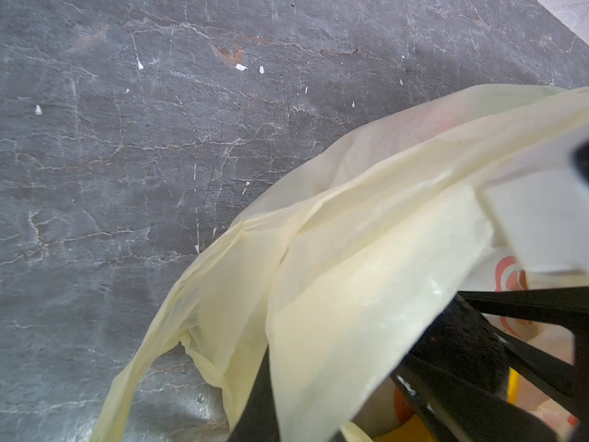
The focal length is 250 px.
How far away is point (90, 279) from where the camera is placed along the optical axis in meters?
0.118

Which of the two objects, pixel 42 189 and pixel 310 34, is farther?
pixel 310 34

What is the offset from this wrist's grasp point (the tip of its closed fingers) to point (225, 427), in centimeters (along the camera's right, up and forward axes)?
(-3.2, -5.3, 3.6)

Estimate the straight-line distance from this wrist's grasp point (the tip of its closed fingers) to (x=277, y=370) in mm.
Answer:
25

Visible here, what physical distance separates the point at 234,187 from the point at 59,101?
0.096 metres

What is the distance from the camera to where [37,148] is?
115 mm

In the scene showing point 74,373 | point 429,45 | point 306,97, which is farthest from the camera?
point 429,45

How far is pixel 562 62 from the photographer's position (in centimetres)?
32.3

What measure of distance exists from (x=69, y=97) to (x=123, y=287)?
9.6 centimetres

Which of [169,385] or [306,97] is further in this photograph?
[306,97]

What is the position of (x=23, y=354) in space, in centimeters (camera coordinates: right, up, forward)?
(-11.8, -5.4, 10.7)

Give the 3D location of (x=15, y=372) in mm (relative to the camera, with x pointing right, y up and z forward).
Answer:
(-120, -61, 105)

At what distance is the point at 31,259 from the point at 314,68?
195 mm

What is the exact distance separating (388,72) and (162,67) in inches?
6.84

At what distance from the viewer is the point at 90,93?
4.96 inches

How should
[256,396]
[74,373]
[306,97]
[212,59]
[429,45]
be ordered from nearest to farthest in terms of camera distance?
[256,396] → [74,373] → [212,59] → [306,97] → [429,45]

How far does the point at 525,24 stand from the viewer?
0.302 m

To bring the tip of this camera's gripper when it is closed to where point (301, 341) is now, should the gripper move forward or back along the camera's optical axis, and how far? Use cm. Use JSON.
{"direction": "back", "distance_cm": 2.1}

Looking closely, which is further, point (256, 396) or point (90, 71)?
point (90, 71)

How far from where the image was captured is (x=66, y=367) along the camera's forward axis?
111 mm

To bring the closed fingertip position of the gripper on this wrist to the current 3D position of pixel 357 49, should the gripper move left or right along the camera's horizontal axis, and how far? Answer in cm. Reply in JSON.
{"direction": "right", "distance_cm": 5.5}

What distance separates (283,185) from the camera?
0.522 ft

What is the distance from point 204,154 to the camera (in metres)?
0.144

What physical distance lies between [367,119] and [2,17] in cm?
21.8

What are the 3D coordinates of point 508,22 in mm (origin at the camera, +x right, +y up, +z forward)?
(250, 217, 288)

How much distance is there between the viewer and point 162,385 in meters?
0.124

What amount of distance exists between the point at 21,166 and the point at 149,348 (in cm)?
10.2
